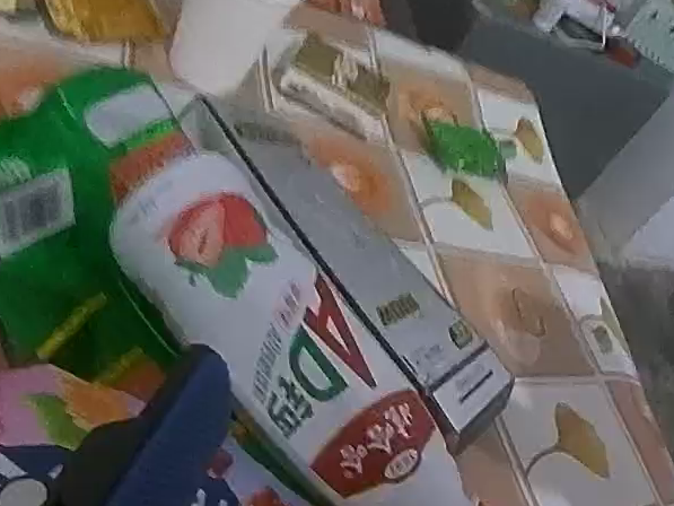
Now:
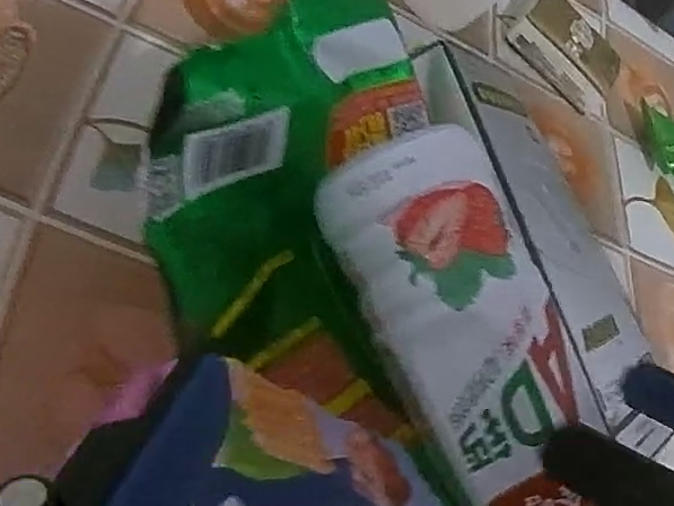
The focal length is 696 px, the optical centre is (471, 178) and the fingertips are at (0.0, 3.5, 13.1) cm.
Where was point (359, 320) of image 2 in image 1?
[166, 333]
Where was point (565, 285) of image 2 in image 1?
[349, 271]
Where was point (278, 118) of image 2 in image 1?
[61, 177]
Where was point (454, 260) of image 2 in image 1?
[220, 256]
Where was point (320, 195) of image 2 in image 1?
[112, 238]
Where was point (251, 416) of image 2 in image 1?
[71, 406]
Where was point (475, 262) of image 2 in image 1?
[239, 254]
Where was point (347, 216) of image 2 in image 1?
[130, 244]
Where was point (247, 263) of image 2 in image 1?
[66, 305]
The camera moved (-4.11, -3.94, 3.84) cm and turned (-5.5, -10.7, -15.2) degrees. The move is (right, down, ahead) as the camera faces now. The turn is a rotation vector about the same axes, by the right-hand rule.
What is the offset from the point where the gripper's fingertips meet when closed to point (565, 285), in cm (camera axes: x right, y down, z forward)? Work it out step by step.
Same point in image 1: (349, 271)
Lens distortion: small
With the camera's turn undone = (349, 271) rotated by (5.5, 10.7, 15.2) degrees = (468, 186)
Shift in y = 186 − 285 = -99 px
Pixels from centre = 186 − 178 = 8 px
Depth = (focal length × move down − pixels from centre × move ahead) ÷ shift = (696 × (-3.94) − 8 × 3.84) ÷ (-99) = (-2742.24 − 30.72) ÷ (-99) = -2772.96 ÷ (-99) = 28.0 cm
Right of the camera = (x − centre x) × depth ÷ focal length = (565 − 471) × 28.0 ÷ 696 = 3.8 cm
Down from the camera = (y − centre y) × depth ÷ focal length = (285 − 178) × 28.0 ÷ 696 = 4.3 cm
From the fingertips = (right, down, depth) − fingertips = (3.8, 4.3, 28.0) − (0.0, 3.5, 13.1) = (3.8, 0.8, 14.9) cm
Between the fingers? no
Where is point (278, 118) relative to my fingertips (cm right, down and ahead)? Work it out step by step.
Same point in image 1: (61, 177)
Lens distortion: too large to triangulate
Depth ≈ 21.6 cm
Right of the camera ≈ -6.2 cm
Down from the camera ≈ -1.9 cm
From the fingertips = (right, down, depth) − fingertips = (-6.2, -1.9, 21.6) − (0.0, 3.5, 13.1) = (-6.2, -5.4, 8.5) cm
Between the fingers? no
